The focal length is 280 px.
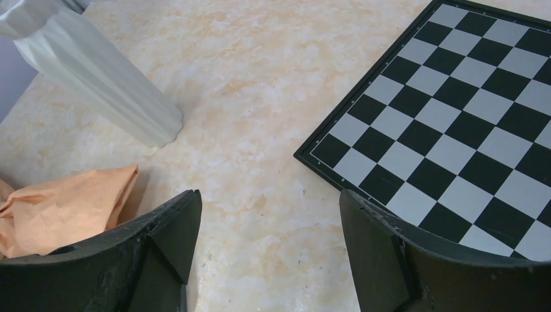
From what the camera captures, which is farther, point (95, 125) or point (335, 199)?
point (95, 125)

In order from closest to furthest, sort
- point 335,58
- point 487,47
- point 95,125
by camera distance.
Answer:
1. point 487,47
2. point 335,58
3. point 95,125

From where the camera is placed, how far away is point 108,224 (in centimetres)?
34.7

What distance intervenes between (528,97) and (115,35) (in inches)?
30.22

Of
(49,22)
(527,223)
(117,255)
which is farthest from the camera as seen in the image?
(49,22)

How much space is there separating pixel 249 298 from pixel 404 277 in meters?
0.278

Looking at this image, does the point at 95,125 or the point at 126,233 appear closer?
the point at 126,233

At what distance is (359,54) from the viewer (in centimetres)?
41.8

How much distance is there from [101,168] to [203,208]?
22.5 cm

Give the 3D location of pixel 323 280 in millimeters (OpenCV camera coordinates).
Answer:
(52, 132, 302)

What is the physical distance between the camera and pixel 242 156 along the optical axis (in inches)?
15.80

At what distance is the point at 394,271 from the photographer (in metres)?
0.083

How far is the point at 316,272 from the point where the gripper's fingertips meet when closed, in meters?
0.196

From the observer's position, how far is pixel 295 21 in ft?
1.606

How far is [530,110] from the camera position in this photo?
293 mm

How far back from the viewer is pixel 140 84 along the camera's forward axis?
0.375 metres

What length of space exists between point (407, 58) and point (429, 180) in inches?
6.71

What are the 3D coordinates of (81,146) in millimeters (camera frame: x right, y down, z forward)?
(-359, -21, 515)

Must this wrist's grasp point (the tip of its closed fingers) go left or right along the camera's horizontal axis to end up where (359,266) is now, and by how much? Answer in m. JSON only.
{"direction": "right", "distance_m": 0.039}

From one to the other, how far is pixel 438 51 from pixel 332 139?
0.180 metres

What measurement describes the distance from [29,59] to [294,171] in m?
0.316

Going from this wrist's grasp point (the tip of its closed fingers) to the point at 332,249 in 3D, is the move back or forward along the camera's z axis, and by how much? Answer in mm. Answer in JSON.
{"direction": "forward", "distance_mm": 164}

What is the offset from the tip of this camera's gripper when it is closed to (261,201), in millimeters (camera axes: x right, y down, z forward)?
(-14, 36, 214)

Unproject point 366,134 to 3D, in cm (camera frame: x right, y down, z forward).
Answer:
(10.9, -2.8, 33.8)

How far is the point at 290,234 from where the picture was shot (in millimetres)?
334

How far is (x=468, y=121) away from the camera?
1.010 feet

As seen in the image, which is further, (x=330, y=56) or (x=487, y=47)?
(x=330, y=56)
